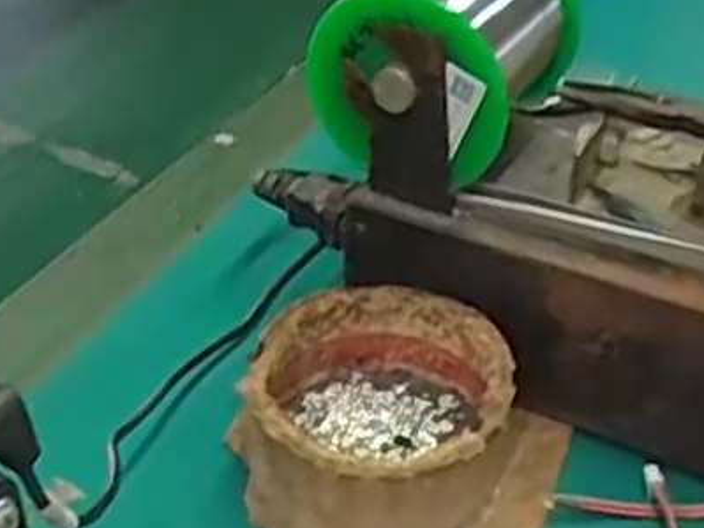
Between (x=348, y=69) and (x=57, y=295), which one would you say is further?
(x=57, y=295)

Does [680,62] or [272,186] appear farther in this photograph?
[680,62]

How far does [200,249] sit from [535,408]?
0.163 meters

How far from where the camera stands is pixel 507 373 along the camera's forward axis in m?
0.342

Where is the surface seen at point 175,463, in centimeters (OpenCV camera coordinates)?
(-5.9, 6.7, 36.5)

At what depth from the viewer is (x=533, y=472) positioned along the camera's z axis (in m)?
0.357

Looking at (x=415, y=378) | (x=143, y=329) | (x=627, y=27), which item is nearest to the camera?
(x=415, y=378)

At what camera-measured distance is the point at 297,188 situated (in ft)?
1.326

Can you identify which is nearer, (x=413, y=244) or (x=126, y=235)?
(x=413, y=244)

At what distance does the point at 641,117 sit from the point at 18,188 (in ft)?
0.926

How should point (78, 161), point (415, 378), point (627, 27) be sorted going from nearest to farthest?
1. point (415, 378)
2. point (78, 161)
3. point (627, 27)

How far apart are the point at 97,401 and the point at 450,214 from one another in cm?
15.4

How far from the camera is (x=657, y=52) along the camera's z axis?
3.845 ft

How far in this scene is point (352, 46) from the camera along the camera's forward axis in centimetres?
34.7

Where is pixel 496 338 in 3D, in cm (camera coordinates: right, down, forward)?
(4.7, 2.4, 35.1)

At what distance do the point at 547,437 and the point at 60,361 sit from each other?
0.605 feet

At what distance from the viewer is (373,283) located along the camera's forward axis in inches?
15.11

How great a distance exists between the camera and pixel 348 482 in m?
0.313

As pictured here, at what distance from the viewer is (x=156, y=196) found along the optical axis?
47.7 centimetres

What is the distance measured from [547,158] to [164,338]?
0.166m

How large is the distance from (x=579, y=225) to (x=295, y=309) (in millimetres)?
98

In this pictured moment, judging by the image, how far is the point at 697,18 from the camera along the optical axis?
1086 millimetres

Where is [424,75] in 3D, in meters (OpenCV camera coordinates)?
(0.022, -0.058, 0.337)
